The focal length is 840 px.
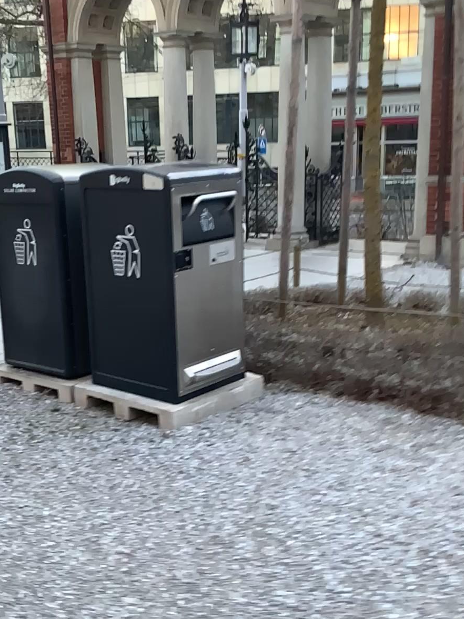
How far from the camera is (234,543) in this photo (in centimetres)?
319

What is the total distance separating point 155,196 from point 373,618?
93.6 inches

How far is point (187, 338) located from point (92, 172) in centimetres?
108

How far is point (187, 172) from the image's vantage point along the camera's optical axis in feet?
14.4

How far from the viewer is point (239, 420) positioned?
4503 mm

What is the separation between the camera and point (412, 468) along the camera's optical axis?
3.88 metres

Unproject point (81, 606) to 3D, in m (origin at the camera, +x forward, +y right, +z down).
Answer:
(2.75, -0.50, 0.99)

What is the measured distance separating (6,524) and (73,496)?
355mm

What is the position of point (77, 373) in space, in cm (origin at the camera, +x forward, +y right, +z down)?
(493, -92, 38)

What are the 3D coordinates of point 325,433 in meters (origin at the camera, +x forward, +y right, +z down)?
(4.33, 0.48, 0.63)

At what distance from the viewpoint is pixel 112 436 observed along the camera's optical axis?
4319mm

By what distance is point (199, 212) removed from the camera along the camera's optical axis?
4.42m

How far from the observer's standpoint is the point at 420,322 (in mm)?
4974

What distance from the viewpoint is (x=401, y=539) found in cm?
320

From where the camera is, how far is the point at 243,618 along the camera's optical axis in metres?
2.68
